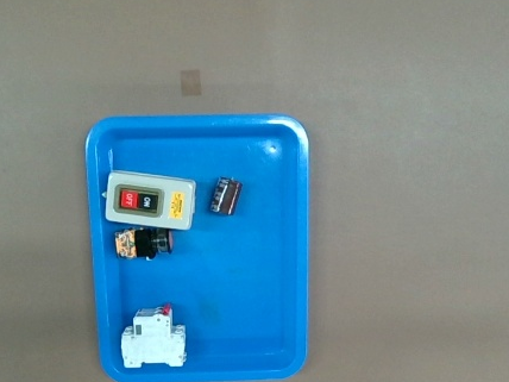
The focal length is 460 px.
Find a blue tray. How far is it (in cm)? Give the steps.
Pixel: (232, 280)
Endpoints: (196, 115), (201, 381)
Span in the image = √((201 − 196)² + (381 − 115)²) = 266 px
Actual span ≈ 32.9 cm
Depth = focal length × actual span ÷ span in the image = 460 × 32.9 ÷ 266 = 56.9 cm
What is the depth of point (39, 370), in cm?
61.4
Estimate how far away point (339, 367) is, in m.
0.630
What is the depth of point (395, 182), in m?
0.586
